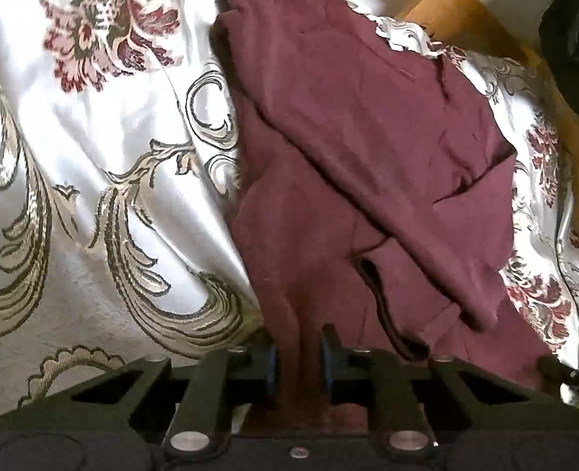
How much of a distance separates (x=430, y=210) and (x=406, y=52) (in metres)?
0.262

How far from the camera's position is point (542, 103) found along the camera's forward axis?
0.534 meters

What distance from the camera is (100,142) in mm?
199

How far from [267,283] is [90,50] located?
186 millimetres

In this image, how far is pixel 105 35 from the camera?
20.6 centimetres

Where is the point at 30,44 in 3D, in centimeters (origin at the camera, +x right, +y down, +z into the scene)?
(-14.2, -10.5, 14.8)

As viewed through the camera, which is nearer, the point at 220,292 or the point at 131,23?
the point at 220,292

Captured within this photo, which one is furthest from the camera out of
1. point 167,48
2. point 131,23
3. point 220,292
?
point 167,48

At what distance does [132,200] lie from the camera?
19.8 centimetres

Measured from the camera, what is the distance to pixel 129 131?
8.47 inches

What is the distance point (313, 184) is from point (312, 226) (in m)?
0.039

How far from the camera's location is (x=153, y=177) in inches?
8.51

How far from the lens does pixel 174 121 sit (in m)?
0.243

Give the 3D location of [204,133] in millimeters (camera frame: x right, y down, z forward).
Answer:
(-61, -73, 257)

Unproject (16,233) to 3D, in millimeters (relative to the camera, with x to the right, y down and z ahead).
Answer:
(-111, -1, 122)

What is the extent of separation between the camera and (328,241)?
0.843 feet

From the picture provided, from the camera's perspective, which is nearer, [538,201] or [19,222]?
[19,222]

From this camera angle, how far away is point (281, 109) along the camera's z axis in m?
0.295

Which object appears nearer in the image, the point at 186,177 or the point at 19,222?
the point at 19,222

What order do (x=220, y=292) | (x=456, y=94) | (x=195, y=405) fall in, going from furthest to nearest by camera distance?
(x=456, y=94) → (x=220, y=292) → (x=195, y=405)

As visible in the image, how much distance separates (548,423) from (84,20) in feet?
0.937

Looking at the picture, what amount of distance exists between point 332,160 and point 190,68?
0.449 feet

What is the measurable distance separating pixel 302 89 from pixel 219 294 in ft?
0.705
